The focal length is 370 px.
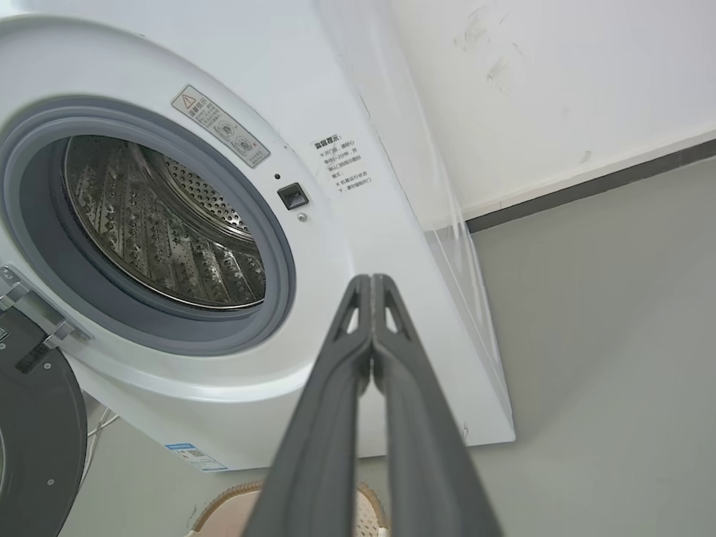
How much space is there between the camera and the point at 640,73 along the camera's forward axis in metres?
0.694

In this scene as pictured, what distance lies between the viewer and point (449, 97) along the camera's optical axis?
0.783 meters

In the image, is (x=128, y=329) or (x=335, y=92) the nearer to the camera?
(x=335, y=92)

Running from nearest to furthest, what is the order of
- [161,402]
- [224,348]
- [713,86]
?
[224,348]
[161,402]
[713,86]

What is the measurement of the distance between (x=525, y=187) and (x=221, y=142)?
0.778 meters

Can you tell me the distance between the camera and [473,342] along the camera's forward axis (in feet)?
1.347

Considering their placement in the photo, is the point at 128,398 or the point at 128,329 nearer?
the point at 128,329

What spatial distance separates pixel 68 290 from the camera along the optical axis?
468mm

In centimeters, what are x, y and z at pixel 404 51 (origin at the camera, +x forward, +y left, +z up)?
(73.8, -9.4, 44.3)

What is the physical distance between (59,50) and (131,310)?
34.5cm

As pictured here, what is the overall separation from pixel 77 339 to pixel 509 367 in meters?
0.680

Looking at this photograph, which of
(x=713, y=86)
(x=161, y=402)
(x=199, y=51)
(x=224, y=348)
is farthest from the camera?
(x=713, y=86)

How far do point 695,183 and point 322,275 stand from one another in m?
0.845

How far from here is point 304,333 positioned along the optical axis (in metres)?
0.456

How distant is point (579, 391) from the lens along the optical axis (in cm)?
55.3

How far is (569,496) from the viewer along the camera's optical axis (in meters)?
0.461

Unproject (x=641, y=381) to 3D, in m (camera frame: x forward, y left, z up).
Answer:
(0.520, -0.414, -0.165)

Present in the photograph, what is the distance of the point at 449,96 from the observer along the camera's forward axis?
0.783m

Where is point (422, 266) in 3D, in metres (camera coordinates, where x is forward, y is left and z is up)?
(0.343, -0.060, 0.002)

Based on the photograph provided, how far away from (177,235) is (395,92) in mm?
485

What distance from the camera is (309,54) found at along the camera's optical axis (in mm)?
245

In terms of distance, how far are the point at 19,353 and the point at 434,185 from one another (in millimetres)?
581

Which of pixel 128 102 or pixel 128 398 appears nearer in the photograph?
pixel 128 102
